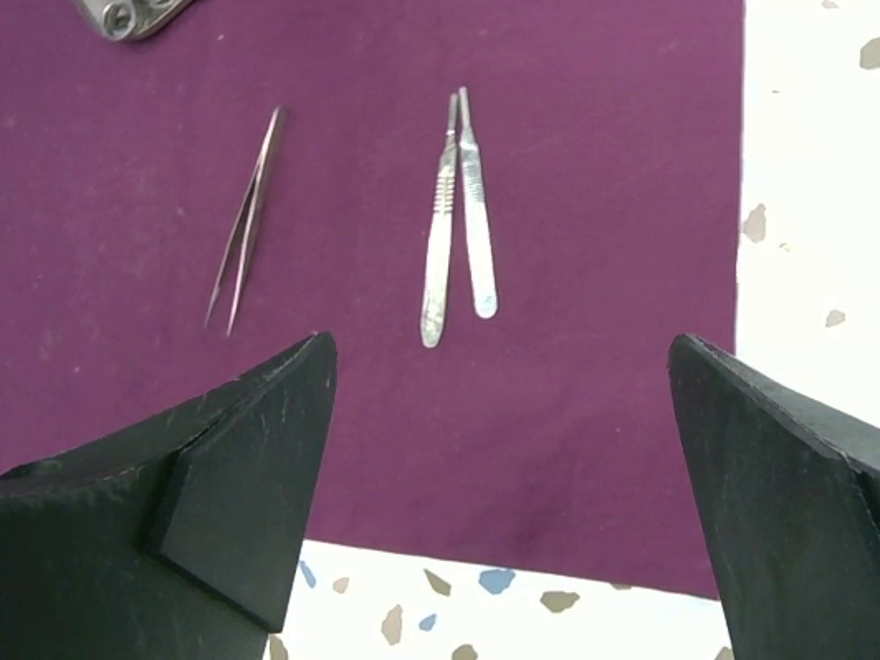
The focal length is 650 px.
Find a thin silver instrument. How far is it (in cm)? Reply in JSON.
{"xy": [478, 230], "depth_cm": 33.9}
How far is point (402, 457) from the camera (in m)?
0.334
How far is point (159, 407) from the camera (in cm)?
36.6
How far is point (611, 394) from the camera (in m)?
0.317
